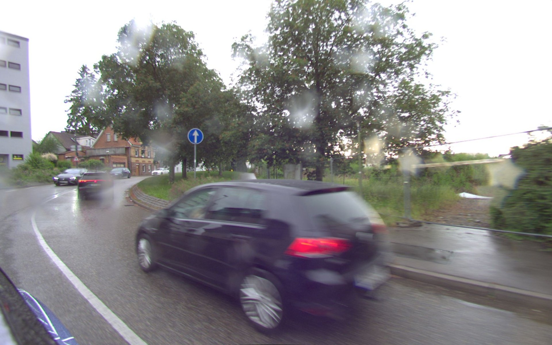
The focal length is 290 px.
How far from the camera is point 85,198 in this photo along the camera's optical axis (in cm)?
1582

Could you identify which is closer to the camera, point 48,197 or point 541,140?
point 541,140

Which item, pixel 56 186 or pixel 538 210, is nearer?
pixel 538 210

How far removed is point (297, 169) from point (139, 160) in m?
49.4

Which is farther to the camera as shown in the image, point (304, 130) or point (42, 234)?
point (304, 130)

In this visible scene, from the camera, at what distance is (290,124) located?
13.4 meters

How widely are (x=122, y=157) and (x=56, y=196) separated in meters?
34.7

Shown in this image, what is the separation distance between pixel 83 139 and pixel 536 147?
219 ft

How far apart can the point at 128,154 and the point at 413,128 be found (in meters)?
53.0

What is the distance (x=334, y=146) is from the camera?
1457cm

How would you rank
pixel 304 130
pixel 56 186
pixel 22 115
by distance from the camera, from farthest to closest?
1. pixel 22 115
2. pixel 56 186
3. pixel 304 130

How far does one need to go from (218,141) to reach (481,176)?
63.7ft

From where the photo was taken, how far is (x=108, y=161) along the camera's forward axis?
48.2m

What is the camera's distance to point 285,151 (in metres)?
14.7

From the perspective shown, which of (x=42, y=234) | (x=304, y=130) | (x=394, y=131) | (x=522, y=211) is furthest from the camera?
(x=304, y=130)

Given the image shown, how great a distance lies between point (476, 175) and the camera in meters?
21.5

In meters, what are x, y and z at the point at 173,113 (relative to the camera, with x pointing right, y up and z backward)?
(-6.28, 3.61, -18.41)

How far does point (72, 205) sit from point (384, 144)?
15245 millimetres

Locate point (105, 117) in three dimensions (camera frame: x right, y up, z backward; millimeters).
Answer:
(-13118, 4120, -22620)

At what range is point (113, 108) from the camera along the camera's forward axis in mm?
18517

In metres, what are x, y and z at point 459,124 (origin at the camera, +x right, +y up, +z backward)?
(9.83, 2.41, -14.98)

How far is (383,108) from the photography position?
14236mm

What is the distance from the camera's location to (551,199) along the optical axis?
519 cm
